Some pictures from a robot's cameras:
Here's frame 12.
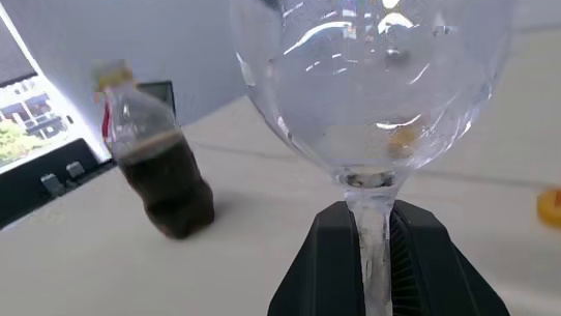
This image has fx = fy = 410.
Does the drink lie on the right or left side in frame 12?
Left.
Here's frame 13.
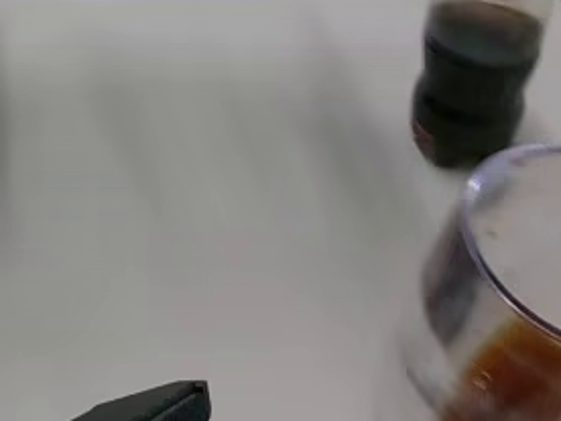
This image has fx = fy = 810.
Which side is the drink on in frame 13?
Right.
